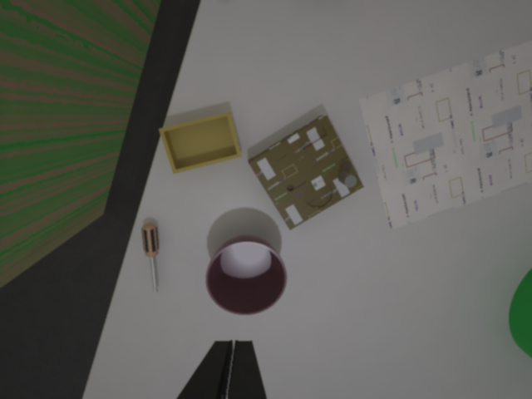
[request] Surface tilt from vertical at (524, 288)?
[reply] ~0 deg
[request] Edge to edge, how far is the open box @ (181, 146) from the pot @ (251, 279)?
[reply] ~10.7 cm
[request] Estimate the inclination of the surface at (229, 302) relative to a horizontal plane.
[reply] ~84 deg
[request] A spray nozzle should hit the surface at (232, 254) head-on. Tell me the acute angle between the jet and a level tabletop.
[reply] ~90 deg
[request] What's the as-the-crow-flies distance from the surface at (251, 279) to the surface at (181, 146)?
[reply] ~23.1 cm
